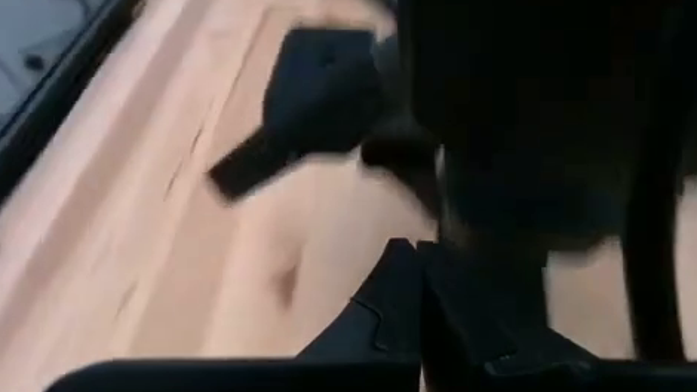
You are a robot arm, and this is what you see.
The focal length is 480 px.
distant one of the spot at [88, 146], the spot at [322, 287]: the spot at [88, 146]
depth at the spot at [321, 339]: 6.4 centimetres
measured depth of the spot at [178, 202]: 33.4 centimetres
depth to the spot at [58, 361]: 27.4 centimetres
which farther the spot at [660, 389] or the spot at [21, 25]: the spot at [21, 25]
